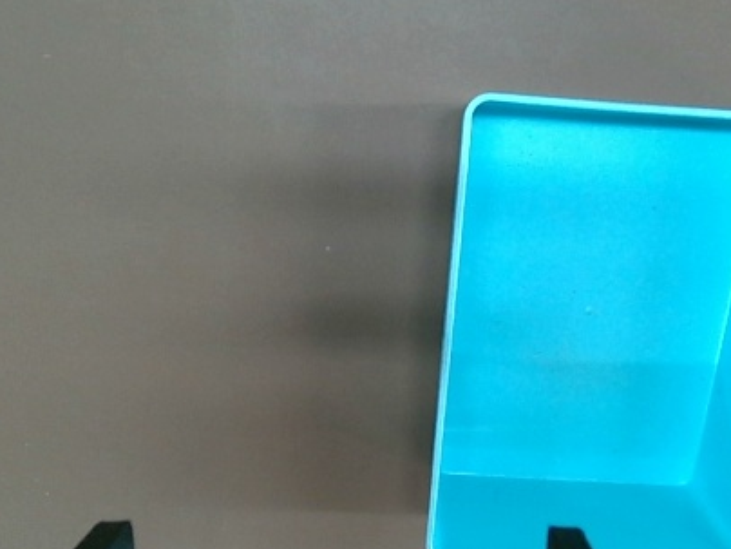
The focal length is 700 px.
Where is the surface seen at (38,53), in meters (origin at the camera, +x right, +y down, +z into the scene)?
(-0.227, -0.154, 0.498)

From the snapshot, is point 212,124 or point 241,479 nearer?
point 212,124

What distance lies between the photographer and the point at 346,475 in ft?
1.910

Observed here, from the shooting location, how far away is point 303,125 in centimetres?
50.5

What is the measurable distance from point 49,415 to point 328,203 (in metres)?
0.290

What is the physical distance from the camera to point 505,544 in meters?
0.500

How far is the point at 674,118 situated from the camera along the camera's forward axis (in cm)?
48.9

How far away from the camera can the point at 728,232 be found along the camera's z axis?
0.514 metres

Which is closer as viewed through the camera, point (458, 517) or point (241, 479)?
point (458, 517)

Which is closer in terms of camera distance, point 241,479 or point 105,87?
point 105,87

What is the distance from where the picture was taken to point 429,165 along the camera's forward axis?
1.672 ft

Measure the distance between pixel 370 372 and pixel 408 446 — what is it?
0.073 metres

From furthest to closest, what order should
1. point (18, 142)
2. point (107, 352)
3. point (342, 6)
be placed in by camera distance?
1. point (107, 352)
2. point (18, 142)
3. point (342, 6)

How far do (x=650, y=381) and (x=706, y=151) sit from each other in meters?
0.183

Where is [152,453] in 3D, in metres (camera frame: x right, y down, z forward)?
(-0.175, 0.148, 0.582)

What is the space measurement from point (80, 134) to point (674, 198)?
43.5 centimetres

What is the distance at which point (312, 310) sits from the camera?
0.543 meters

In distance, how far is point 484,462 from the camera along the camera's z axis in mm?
574

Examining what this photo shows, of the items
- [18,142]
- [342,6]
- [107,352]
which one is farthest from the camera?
[107,352]

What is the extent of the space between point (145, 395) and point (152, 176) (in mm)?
177

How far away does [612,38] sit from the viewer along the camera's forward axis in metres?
0.481

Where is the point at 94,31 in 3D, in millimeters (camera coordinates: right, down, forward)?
(-186, -167, 492)

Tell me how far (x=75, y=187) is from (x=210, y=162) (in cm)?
10.3
